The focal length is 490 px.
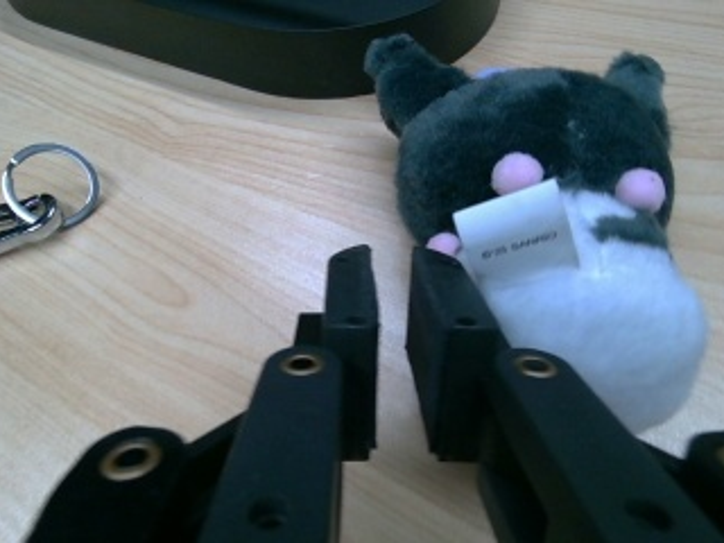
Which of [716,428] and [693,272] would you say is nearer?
[716,428]

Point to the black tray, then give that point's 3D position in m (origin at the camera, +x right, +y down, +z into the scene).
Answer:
[268, 39], at (-0.035, -0.087, 0.182)

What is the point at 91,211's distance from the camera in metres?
0.18

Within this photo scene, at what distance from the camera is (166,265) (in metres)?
0.16

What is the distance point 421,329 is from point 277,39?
0.14 meters

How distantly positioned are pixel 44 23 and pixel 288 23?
0.441ft

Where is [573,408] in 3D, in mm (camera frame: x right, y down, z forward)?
(26, 17, 62)

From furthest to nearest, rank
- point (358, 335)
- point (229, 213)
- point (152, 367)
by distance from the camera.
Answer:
point (229, 213)
point (152, 367)
point (358, 335)

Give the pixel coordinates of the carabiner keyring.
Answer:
(14, 207)

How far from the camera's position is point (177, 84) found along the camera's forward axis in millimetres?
215

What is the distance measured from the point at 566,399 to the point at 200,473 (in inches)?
1.89

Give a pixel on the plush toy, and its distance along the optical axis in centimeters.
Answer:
(550, 213), 8.2 centimeters

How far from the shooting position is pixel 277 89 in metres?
0.20

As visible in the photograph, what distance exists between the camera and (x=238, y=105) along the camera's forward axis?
20.3 cm

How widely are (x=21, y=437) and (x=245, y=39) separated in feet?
0.50

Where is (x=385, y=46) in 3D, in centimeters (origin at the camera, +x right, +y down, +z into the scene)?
(0.7, -6.9, 15.1)

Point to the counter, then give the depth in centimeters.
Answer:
(154,315), 15.2 centimeters

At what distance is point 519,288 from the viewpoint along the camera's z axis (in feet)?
0.29

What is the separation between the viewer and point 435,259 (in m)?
0.09

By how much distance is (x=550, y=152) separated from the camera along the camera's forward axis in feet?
0.36

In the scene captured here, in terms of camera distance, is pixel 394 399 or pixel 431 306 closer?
pixel 431 306
